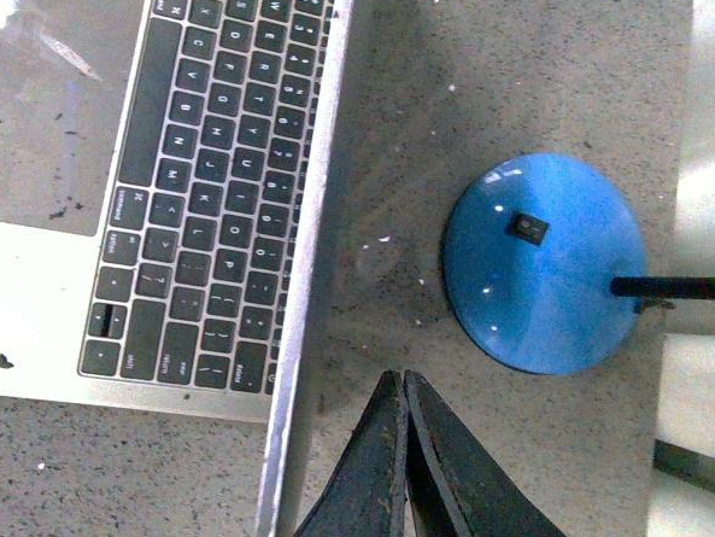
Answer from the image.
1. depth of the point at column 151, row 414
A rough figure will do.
The point at column 151, row 414 appears at a camera distance of 25 cm.
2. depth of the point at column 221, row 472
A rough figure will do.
The point at column 221, row 472 appears at a camera distance of 26 cm.
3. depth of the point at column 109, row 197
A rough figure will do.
The point at column 109, row 197 appears at a camera distance of 25 cm.
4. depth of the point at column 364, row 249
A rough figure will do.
The point at column 364, row 249 appears at a camera distance of 29 cm.
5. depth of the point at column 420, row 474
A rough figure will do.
The point at column 420, row 474 appears at a camera distance of 8 cm.
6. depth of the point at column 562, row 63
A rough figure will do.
The point at column 562, row 63 appears at a camera distance of 33 cm.
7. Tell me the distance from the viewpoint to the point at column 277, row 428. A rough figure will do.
The depth of the point at column 277, row 428 is 9 cm.
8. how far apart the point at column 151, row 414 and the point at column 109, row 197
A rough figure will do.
The point at column 109, row 197 lies at a distance from the point at column 151, row 414 of about 12 cm.
